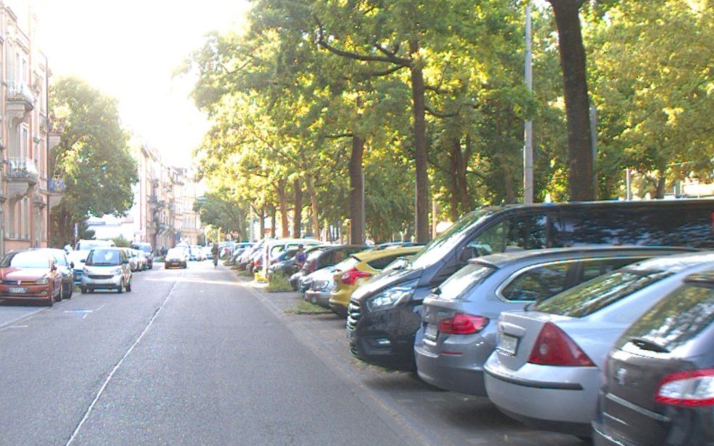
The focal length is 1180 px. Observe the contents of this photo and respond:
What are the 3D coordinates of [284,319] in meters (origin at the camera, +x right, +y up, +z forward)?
(-1.58, -2.01, 25.75)

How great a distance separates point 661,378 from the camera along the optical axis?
19.6ft

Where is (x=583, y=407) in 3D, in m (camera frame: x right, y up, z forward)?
(1.50, -1.18, 8.00)

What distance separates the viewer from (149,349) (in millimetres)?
17968

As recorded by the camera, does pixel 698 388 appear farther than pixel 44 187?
No

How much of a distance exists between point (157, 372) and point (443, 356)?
5168 mm

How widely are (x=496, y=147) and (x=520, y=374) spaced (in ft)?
143

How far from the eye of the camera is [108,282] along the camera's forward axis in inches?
1585

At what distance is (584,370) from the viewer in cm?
799

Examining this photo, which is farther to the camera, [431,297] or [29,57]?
[29,57]

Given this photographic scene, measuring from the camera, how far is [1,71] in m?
56.2

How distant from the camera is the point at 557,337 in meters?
8.14

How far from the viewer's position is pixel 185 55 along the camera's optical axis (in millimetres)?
41849

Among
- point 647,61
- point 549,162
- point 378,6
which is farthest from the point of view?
point 549,162

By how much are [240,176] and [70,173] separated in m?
11.1

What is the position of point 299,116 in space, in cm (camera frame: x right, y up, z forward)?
(-221, 388, 4478)

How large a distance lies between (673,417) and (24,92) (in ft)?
180

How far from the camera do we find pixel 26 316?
2749 cm

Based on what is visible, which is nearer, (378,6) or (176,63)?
(378,6)

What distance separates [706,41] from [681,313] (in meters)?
26.7

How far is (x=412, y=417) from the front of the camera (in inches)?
438

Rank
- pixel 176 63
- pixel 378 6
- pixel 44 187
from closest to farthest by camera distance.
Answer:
pixel 378 6
pixel 176 63
pixel 44 187

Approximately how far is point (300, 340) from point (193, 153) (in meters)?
46.7
